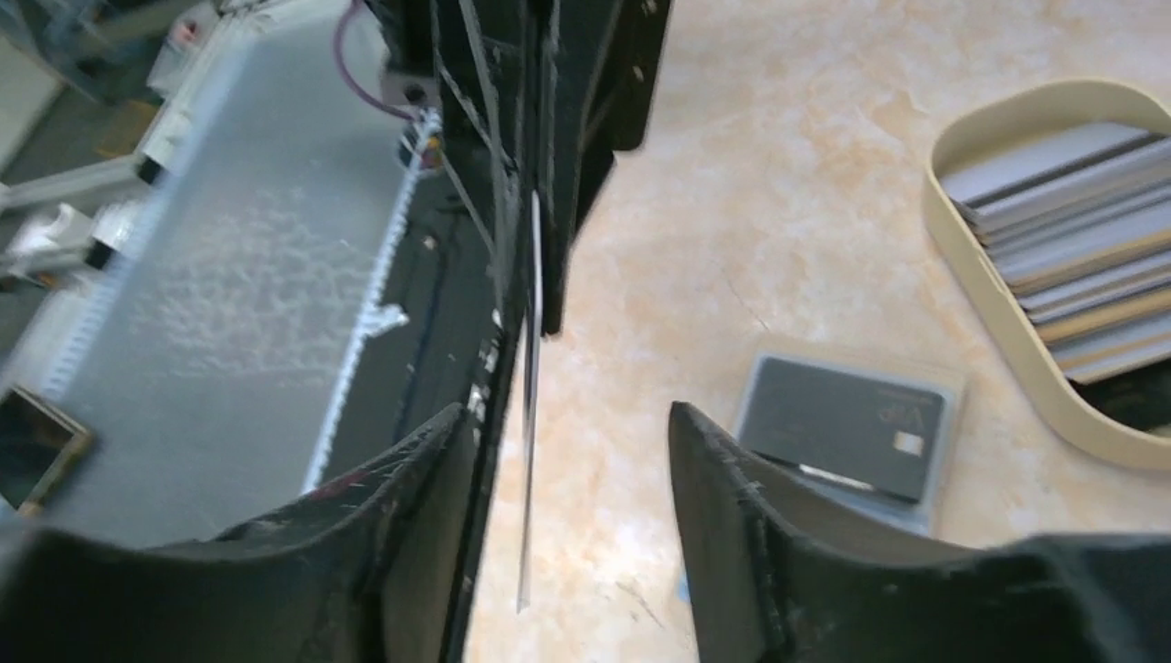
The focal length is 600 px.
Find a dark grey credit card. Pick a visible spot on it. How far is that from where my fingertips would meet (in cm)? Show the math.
Where the fingertips would meet: pixel (570, 418), depth ≈ 14.9 cm
Dark grey credit card: pixel (847, 424), depth ≈ 29.2 cm
Ahead = object depth - fingertip depth = 29.2 - 14.9 = 14.3 cm
Right of the fingertips ≈ 13.2 cm
Down from the fingertips ≈ 2.3 cm
Distance = √(ahead² + right² + down²) = √(14.3² + 13.2² + 2.3²) = 19.6 cm
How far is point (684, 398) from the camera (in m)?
0.341
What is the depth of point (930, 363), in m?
0.300
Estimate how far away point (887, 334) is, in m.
0.315
